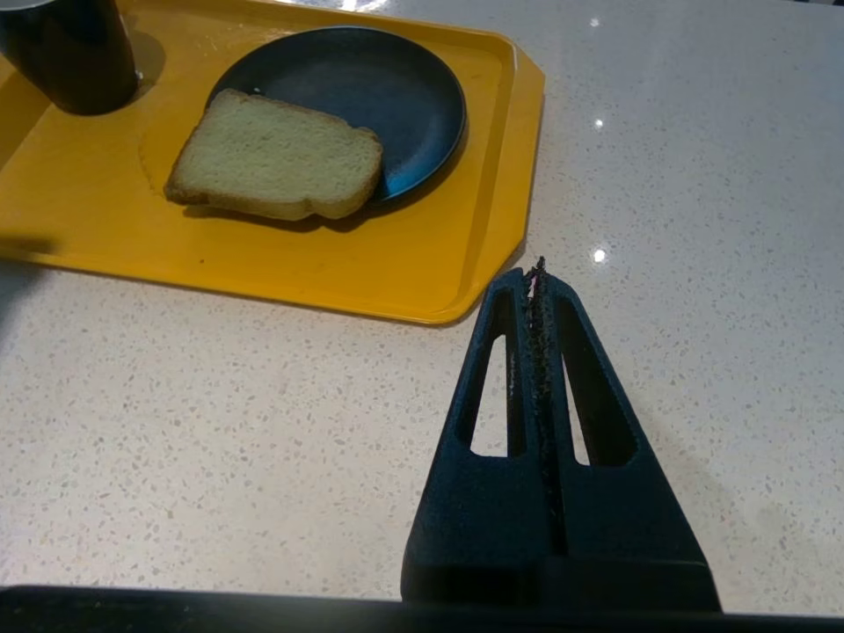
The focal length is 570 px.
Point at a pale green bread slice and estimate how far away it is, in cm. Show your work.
Location: (278, 161)
Edge pixels: (186, 142), (373, 187)
Size in pixels = sqrt((373 - 186)^2 + (187 - 142)^2) = 192 px
True size: about 13.9 cm
Depth = focal length * true size / size in pixels = 570 * 13.9 / 192 = 41.3 cm
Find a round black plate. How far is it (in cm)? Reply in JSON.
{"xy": [355, 73], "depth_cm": 48.0}
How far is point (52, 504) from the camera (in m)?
0.32
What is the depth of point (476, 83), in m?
0.49
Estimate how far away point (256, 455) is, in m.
0.33
